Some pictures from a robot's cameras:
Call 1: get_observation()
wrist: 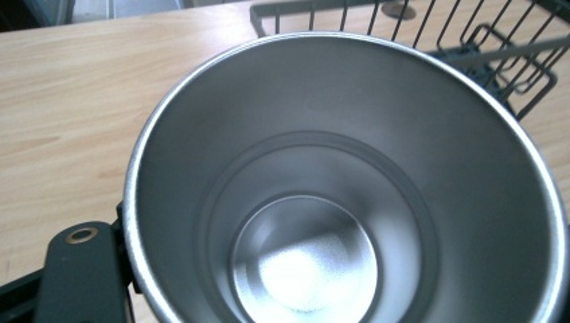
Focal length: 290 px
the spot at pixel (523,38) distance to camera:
37.6 cm.
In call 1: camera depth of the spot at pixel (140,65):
32.1 cm.
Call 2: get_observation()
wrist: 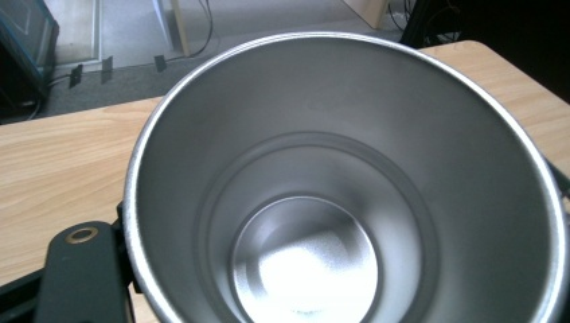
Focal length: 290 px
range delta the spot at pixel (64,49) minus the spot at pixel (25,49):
29.7 cm.
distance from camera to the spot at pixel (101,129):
33.2 cm.
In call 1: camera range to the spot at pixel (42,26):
114.6 cm.
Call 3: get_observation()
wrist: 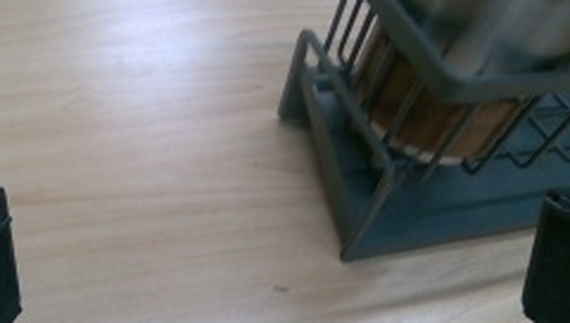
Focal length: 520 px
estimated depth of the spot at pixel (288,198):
25.5 cm.
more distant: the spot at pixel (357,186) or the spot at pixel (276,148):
The spot at pixel (276,148).
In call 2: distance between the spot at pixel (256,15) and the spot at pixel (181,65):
60.7 cm.
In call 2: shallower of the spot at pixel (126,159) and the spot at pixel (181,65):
The spot at pixel (126,159).
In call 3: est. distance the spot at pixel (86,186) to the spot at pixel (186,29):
13.9 cm.
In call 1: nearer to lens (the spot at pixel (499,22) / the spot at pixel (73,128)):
The spot at pixel (73,128).
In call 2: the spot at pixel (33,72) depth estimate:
120.4 cm.
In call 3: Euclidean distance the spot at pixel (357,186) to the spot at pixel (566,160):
12.2 cm.
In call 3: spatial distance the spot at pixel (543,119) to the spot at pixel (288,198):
14.2 cm.
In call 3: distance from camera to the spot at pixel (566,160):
28.6 cm.
